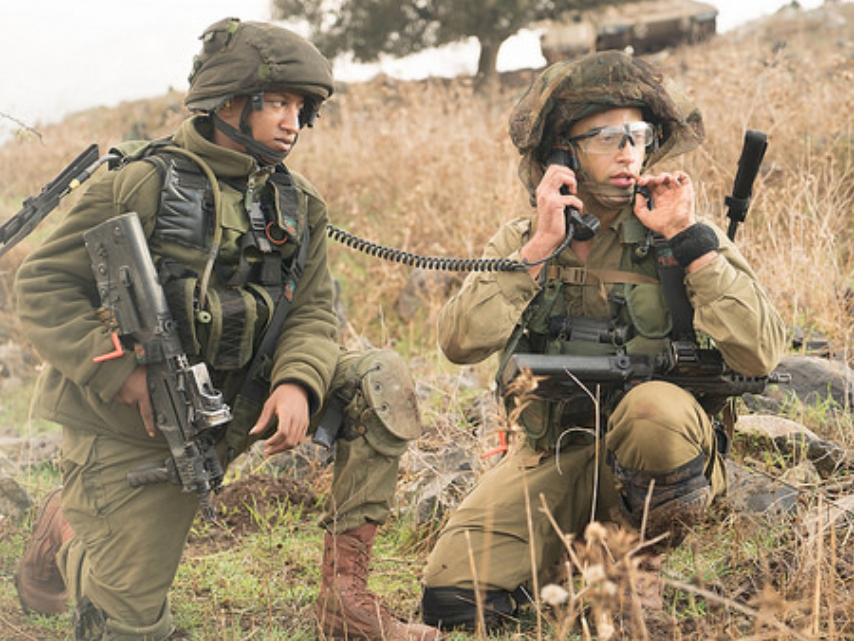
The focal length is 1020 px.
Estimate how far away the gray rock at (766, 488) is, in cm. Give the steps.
Edge pixels: (726, 473), (799, 500)
Actual size ≈ 29.2 cm
Apparent size = √((799 - 726)² + (500 - 473)²) = 78 px
Depth = focal length · actual size / apparent size = 1020 · 29.2 / 78 = 381.8 cm
